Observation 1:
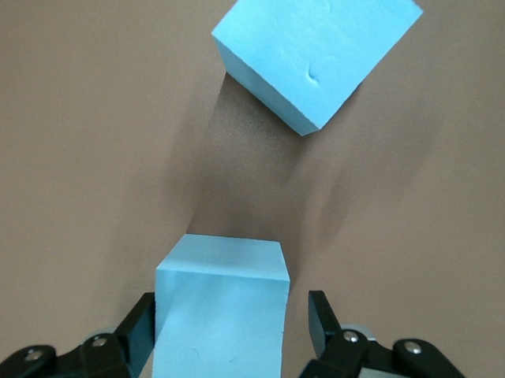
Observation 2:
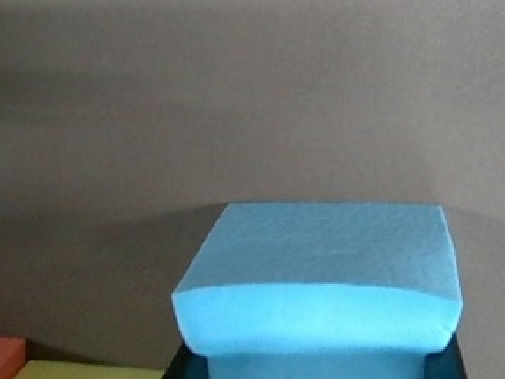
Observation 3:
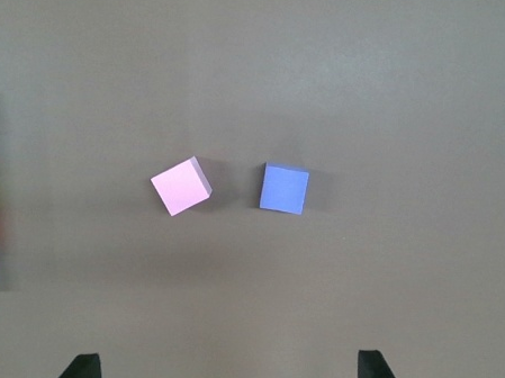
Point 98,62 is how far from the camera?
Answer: 63.9 cm
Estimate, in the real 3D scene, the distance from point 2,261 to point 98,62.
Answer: 35.0 cm
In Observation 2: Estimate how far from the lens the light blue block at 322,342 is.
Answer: 14.3 cm
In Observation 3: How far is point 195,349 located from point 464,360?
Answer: 44.5 cm
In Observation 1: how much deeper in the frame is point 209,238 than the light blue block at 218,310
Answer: 4.9 cm
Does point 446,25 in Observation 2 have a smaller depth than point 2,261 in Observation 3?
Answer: Yes
